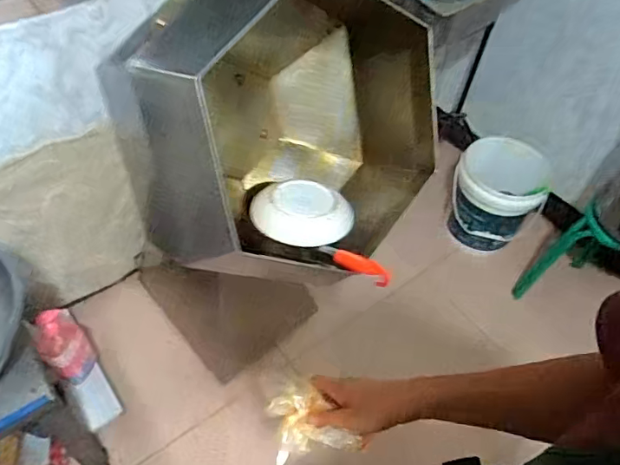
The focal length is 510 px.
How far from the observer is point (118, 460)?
1.357m

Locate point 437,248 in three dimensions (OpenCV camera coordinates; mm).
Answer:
(465, 59, 1870)

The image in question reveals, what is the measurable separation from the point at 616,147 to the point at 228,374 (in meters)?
1.432

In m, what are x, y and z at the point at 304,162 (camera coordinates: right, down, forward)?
(-0.011, -0.151, 1.106)

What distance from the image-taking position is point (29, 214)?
1.348 meters

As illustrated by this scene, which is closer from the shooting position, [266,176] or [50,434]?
[266,176]

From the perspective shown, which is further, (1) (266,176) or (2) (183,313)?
(2) (183,313)

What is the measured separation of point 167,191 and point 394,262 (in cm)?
112.4

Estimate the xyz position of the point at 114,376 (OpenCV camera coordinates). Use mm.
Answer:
(-553, 407, 1441)

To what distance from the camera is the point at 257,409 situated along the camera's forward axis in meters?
1.576

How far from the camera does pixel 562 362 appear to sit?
558 mm

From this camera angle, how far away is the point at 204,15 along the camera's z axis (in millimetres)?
996

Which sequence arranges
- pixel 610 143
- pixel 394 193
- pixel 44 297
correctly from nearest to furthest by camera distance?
pixel 394 193 < pixel 44 297 < pixel 610 143

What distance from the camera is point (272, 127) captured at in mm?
1080

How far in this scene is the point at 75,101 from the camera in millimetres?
1251

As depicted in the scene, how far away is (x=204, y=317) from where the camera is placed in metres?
1.583

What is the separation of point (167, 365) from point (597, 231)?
1.305 metres

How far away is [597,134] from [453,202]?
49.4 cm

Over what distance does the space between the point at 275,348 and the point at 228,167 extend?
814 mm

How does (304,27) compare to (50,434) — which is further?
(50,434)

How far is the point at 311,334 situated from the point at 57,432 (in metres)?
0.790

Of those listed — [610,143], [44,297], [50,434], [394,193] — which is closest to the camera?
[394,193]

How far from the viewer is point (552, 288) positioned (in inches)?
73.05
